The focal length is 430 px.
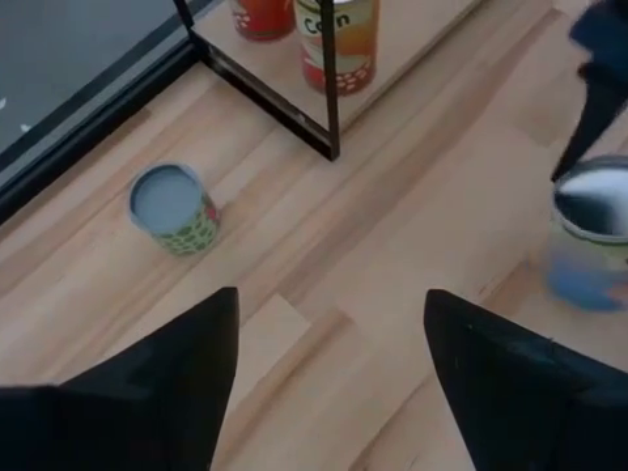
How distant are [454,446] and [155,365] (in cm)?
31.7

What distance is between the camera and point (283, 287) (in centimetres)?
37.1

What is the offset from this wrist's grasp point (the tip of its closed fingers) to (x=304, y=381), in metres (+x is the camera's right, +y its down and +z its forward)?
(-0.015, 0.098, 0.232)

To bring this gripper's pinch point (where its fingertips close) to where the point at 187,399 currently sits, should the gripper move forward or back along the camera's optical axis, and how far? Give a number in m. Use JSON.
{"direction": "back", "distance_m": 0.041}

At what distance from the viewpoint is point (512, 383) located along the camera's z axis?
7.2 cm

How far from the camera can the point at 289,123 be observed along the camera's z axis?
0.430m

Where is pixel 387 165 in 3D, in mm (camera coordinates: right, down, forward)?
(70, -67, 406)

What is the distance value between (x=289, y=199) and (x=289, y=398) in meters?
0.176

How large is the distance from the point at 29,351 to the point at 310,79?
350 millimetres

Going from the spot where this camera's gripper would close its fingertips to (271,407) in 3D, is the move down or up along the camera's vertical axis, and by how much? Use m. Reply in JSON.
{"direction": "down", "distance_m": 0.118}

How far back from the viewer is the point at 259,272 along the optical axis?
0.377 metres

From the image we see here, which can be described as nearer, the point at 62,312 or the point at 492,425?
the point at 492,425

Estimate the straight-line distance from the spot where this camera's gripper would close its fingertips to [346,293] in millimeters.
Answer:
257

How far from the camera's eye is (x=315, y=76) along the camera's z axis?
36.7 cm

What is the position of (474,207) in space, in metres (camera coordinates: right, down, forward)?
(0.144, -0.025, 0.385)

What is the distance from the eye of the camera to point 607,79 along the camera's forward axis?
0.223 m

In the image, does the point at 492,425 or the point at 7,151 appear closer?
the point at 492,425

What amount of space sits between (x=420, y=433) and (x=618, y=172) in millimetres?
228

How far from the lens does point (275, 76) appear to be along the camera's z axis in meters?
0.398

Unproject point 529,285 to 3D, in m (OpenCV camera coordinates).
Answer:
(0.179, 0.042, 0.356)

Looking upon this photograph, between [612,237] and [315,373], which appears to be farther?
[315,373]

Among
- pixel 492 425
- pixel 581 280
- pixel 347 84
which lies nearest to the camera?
pixel 492 425

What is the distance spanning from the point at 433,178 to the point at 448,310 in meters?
0.322

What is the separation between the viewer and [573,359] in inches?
2.77

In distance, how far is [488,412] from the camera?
7.9 cm

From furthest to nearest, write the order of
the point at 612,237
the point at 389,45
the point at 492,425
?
the point at 389,45 → the point at 612,237 → the point at 492,425

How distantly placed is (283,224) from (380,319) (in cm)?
12.2
